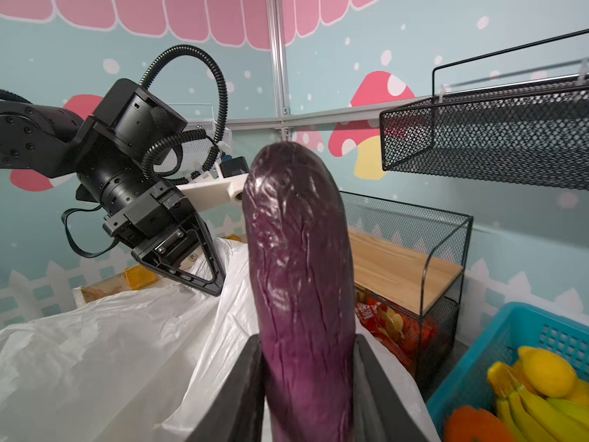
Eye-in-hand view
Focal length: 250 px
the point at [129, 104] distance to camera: 10 in
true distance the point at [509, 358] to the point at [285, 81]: 33 in
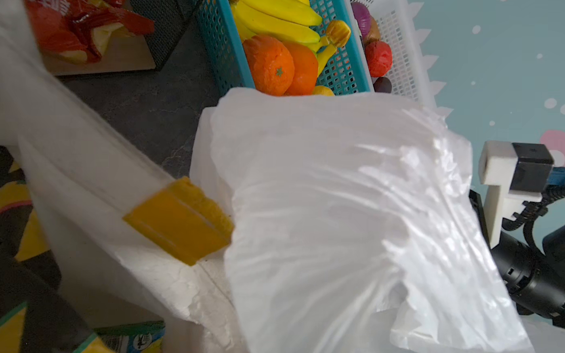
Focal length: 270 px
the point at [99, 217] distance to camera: 5 in
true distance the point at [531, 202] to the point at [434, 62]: 20 in
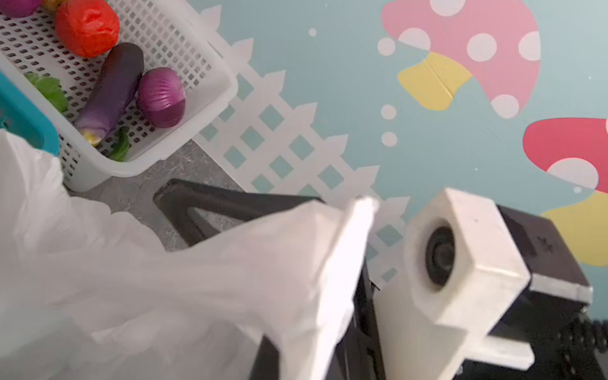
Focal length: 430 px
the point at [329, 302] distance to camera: 3 in
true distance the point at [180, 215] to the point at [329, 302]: 5 in
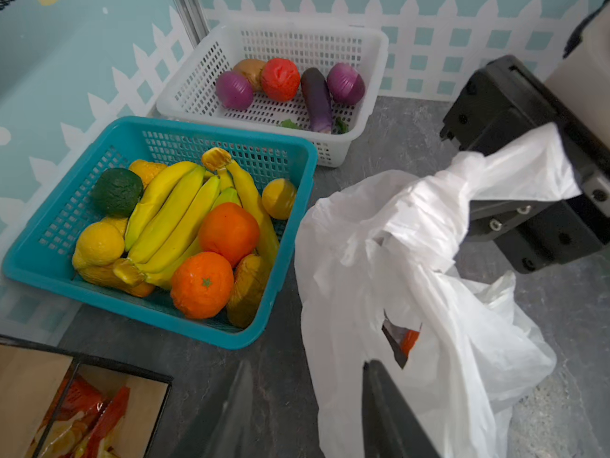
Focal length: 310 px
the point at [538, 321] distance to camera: 15 in
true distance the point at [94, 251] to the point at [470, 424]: 17 in
